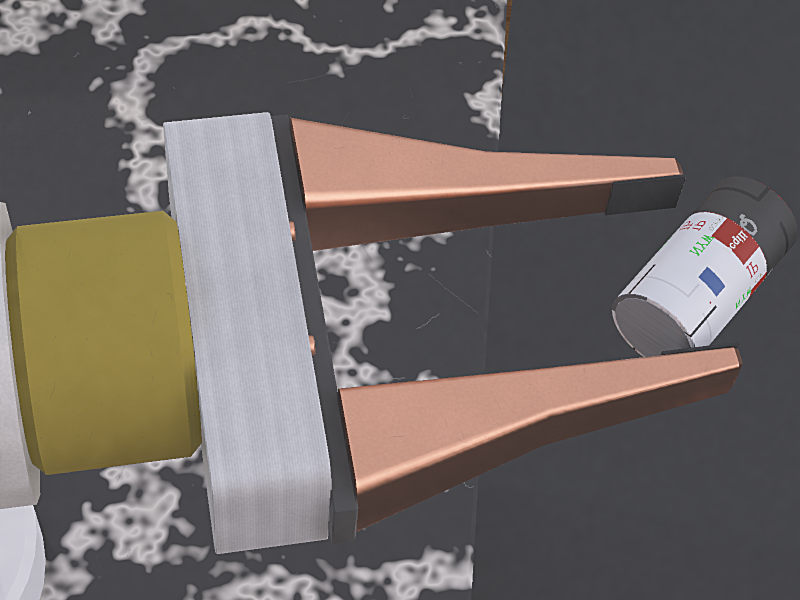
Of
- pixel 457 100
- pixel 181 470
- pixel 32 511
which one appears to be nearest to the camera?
pixel 32 511

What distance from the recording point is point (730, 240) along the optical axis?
0.465m

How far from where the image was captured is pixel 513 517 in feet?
6.033

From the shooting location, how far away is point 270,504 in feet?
1.383

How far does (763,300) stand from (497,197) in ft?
5.154

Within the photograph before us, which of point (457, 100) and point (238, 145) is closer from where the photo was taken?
point (238, 145)

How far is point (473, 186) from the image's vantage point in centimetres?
47.3

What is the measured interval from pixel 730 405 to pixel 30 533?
1.274 m

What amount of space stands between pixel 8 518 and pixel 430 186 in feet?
1.165

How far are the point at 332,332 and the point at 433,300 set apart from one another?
0.171ft

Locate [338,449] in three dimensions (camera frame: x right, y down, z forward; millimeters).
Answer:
(-15, 36, 431)

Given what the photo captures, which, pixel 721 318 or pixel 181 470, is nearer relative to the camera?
pixel 721 318

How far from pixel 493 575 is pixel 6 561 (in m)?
1.100

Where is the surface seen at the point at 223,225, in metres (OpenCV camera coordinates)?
(-0.044, -0.019, 0.449)

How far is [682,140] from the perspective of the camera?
212.9 cm

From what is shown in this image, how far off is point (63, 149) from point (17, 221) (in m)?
0.050

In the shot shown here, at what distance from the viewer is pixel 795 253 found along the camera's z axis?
2.039 meters

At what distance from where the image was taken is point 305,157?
47.0cm

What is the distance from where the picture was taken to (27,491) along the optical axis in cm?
43.3

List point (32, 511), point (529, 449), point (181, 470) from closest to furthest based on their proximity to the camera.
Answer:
1. point (529, 449)
2. point (32, 511)
3. point (181, 470)

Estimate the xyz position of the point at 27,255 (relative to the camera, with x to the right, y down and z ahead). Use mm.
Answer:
(-89, -11, 429)

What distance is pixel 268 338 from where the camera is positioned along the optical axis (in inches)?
17.03
